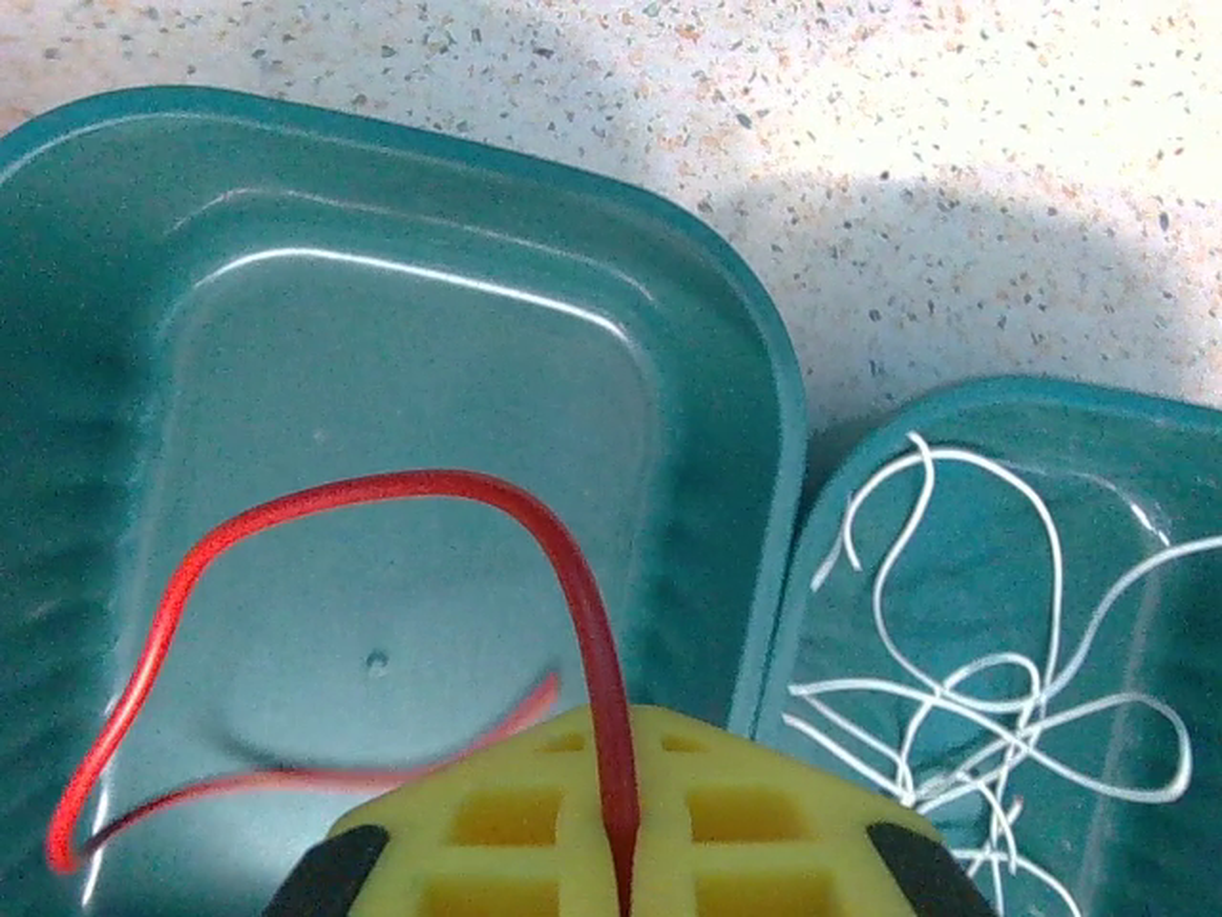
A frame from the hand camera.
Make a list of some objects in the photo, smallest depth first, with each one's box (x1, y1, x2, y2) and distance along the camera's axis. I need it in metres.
green plastic tray: [0, 88, 806, 917], 0.187 m
green plastic tray: [756, 380, 1222, 917], 0.219 m
white string: [783, 434, 1222, 917], 0.230 m

